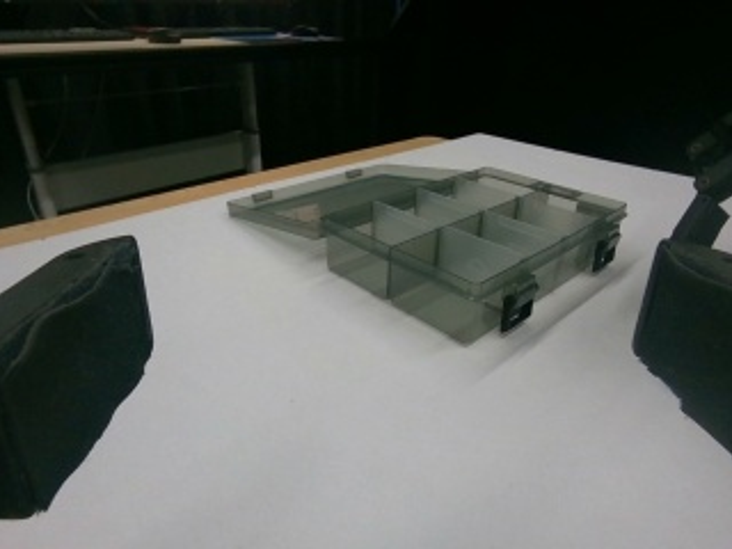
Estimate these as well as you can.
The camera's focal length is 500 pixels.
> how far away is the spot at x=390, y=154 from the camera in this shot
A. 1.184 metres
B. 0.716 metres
B. 0.716 metres
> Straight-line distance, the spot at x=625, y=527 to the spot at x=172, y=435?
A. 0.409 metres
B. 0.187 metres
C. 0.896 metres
B. 0.187 metres
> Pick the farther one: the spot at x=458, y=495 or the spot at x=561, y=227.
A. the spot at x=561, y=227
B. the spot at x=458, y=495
A. the spot at x=561, y=227
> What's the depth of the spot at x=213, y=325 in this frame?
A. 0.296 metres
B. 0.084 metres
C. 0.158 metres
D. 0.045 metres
A. 0.296 metres
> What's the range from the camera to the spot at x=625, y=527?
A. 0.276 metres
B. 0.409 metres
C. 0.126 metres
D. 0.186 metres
D. 0.186 metres
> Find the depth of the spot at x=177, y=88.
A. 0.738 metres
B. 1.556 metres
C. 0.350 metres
B. 1.556 metres
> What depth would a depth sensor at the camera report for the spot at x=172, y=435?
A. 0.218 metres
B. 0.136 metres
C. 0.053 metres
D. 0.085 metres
A. 0.218 metres
